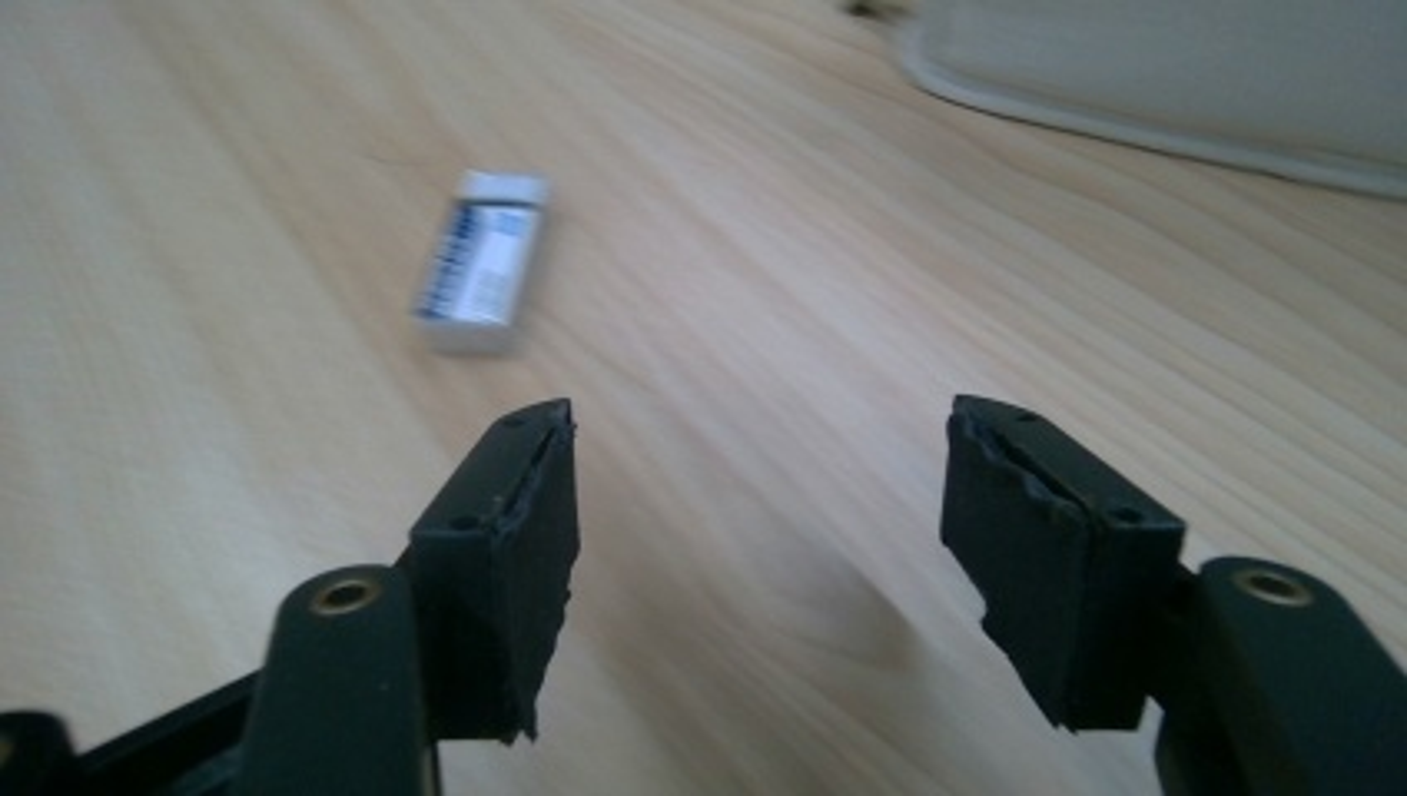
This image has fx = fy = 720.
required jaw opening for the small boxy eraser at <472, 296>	19mm
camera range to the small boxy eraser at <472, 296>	144mm
